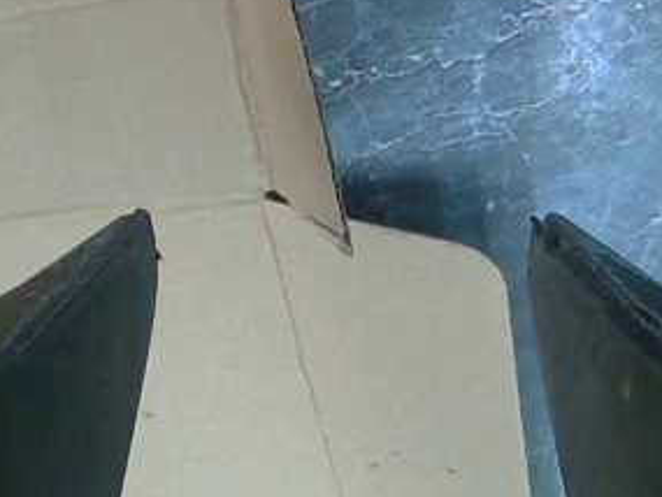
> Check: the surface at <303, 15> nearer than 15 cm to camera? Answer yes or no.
No.
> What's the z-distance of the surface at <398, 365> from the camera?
About 24.0 cm.
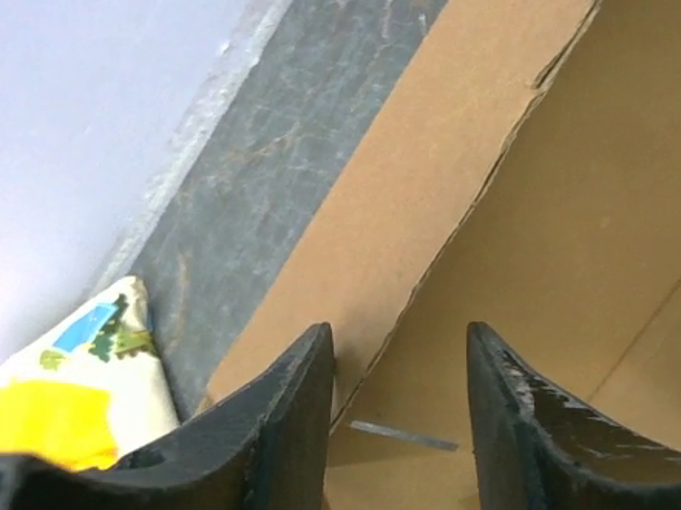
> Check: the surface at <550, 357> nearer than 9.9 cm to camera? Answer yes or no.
No.
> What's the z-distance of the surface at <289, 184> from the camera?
About 46.9 cm.
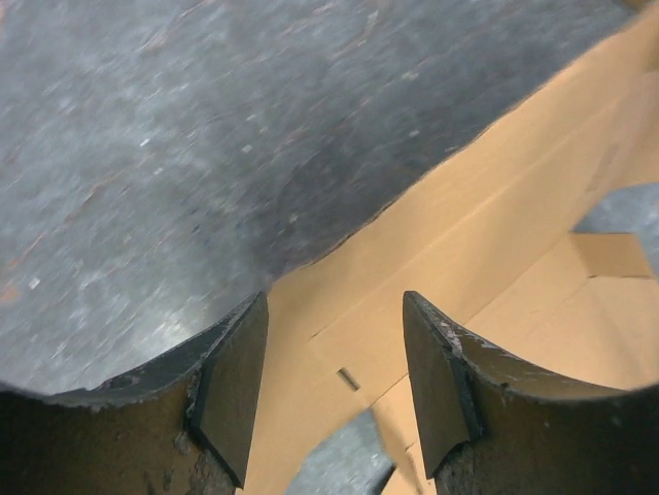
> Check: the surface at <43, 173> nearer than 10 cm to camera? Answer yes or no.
No.
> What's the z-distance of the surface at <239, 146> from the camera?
About 33.3 cm.
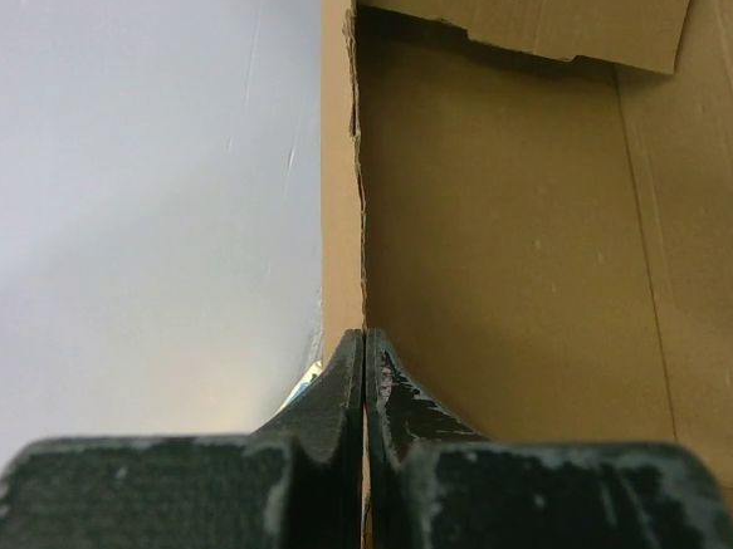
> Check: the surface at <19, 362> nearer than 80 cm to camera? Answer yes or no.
Yes.
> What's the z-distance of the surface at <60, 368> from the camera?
About 56.0 cm.
